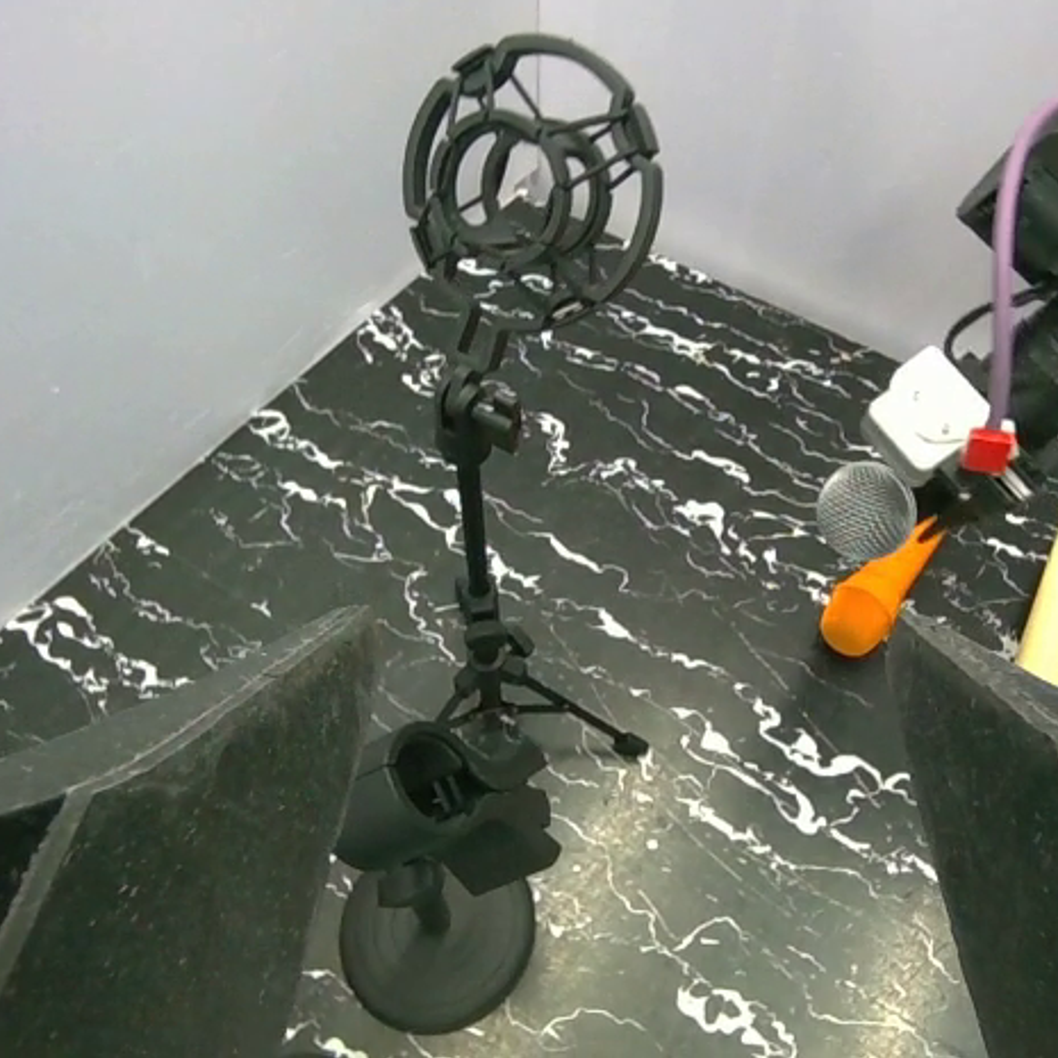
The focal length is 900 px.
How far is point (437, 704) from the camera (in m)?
0.596
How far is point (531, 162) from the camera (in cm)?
93.7
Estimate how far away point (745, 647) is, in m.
0.643
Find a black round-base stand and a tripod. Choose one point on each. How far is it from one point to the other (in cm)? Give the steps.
Black round-base stand: pixel (435, 954), depth ≈ 49.2 cm
Tripod: pixel (481, 415), depth ≈ 34.2 cm
Difference in the image plane ≈ 28.6 cm
Depth difference = 49.2 - 34.2 = 15.0 cm
Straight-line distance = sqrt(difference in the image plane^2 + depth difference^2) = sqrt(28.6^2 + 15.0^2) = 32.3 cm
